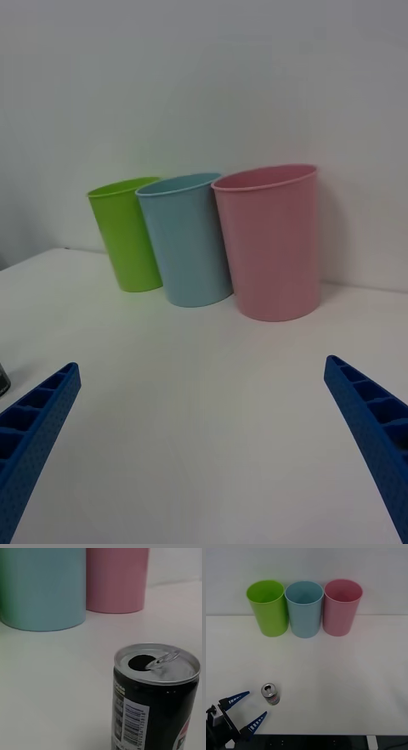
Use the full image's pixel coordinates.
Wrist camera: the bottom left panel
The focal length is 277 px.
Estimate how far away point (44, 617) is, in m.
0.446
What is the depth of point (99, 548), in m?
0.494
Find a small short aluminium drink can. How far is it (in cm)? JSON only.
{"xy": [155, 722], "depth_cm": 15.9}
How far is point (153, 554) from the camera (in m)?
0.753
